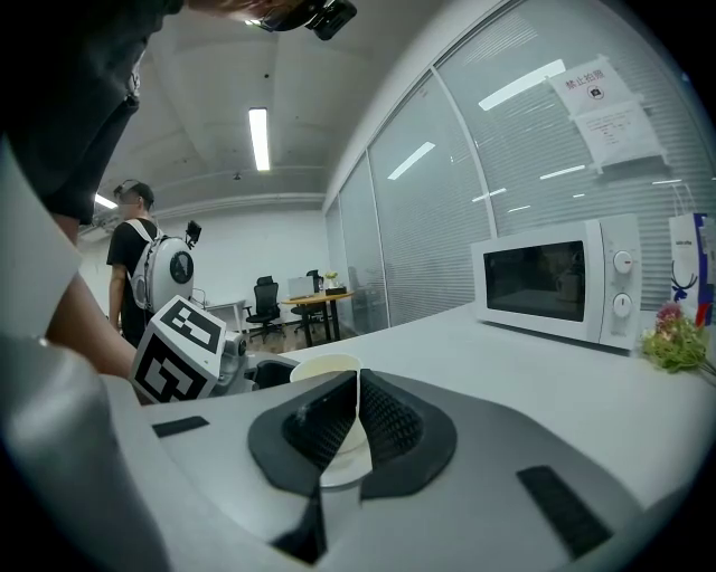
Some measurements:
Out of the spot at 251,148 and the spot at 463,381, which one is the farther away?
The spot at 251,148.
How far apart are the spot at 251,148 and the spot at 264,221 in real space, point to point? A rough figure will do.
About 147 cm.
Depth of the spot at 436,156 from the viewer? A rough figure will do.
About 84 cm.
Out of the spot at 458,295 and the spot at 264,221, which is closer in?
The spot at 458,295.
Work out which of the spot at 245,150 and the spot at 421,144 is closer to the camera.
The spot at 421,144.
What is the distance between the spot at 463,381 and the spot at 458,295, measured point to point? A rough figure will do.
About 79 cm.
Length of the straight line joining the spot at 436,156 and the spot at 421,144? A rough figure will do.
About 20 cm.
